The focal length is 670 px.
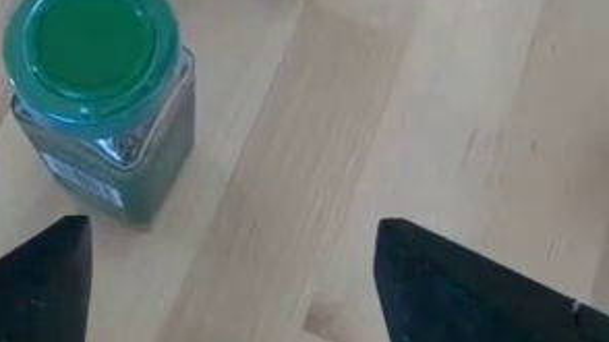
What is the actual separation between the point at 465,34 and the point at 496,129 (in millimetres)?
44

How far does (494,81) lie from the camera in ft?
0.975

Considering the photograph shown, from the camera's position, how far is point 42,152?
0.657 feet

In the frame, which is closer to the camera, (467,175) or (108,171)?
(108,171)

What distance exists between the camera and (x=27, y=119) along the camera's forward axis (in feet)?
0.568

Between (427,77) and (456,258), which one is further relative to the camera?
(427,77)

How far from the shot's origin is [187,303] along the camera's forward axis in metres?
0.248

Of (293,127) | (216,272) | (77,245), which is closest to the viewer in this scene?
(77,245)

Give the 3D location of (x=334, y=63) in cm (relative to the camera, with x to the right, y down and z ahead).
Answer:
(1.2, -4.5, 28.7)

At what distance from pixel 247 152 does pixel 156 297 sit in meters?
0.067

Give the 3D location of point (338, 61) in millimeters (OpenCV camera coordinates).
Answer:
(13, -46, 288)

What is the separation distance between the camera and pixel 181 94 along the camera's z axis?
187mm

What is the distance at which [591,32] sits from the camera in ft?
1.023

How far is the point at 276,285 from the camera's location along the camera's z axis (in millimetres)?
256

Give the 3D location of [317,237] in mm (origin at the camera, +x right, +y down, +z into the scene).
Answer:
(4, 25, 264)

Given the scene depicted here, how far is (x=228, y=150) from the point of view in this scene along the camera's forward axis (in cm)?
26.8

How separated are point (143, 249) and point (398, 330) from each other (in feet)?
0.545

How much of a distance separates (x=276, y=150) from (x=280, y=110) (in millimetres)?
17

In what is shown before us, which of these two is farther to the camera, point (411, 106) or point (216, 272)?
point (411, 106)

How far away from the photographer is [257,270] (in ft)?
0.842

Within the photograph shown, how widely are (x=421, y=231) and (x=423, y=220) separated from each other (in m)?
0.171

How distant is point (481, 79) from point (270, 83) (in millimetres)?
88

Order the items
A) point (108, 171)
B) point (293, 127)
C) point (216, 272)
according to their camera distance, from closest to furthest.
point (108, 171) → point (216, 272) → point (293, 127)
